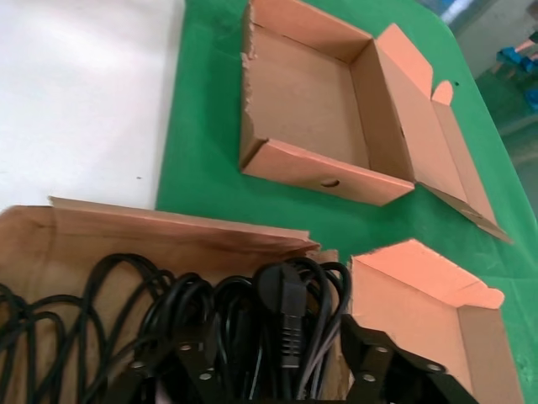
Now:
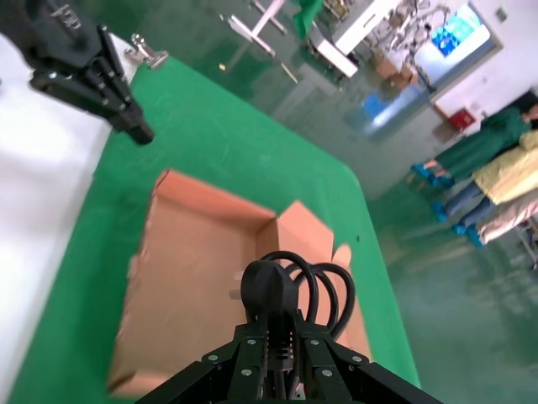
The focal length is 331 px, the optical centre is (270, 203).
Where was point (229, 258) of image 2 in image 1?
[327, 83]
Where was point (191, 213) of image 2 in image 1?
[284, 40]
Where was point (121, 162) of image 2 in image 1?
out of view
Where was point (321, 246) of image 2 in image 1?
[420, 80]
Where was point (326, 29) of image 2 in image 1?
out of view
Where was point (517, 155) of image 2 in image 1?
out of view
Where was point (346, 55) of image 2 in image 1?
out of view
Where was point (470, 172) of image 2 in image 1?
out of view
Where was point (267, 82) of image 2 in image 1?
out of view
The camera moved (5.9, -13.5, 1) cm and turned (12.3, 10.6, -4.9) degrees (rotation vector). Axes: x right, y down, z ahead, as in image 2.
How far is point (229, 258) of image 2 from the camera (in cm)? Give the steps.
Same point in image 1: (327, 83)
Lens distortion: small
Corrected for the turn = (327, 83) rotated by (-12.3, -10.6, 4.9) degrees = (270, 162)
Shift in y = 162 − 258 = -96 px
Pixels from centre = 162 − 203 = -41 px
Depth = (focal length × move down − pixels from centre × move ahead) / shift = (331 × (-13.5) − (-41) × 1) / (-96) = (-4468.5 − (-41)) / (-96) = -4427.5 / (-96) = 46.1 cm
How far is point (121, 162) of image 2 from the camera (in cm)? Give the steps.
Same point in image 1: out of view, so can't triangulate
Depth ≈ 43.8 cm
